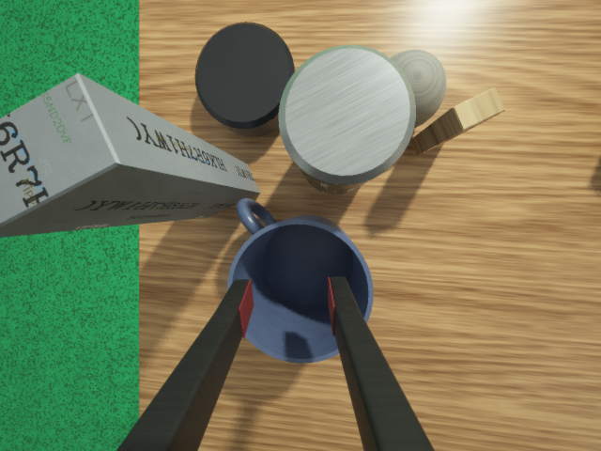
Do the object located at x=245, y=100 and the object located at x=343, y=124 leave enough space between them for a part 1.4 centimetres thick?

Yes

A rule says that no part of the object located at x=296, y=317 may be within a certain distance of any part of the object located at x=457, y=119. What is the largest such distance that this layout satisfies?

Roughly 9.4 centimetres

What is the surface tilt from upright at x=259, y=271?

Roughly 1°

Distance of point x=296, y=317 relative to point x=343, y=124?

Roughly 16.7 centimetres

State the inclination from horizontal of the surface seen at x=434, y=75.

Roughly 25°

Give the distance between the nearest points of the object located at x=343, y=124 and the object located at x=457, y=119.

Roughly 3.5 centimetres

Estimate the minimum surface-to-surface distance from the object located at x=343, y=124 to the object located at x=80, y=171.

Roughly 4.5 centimetres

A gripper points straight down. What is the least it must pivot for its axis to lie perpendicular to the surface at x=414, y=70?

Roughly 8°

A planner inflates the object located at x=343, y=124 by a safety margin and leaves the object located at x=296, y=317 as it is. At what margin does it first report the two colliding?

Roughly 2.2 centimetres

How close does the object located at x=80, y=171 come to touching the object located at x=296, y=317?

Roughly 0.6 centimetres

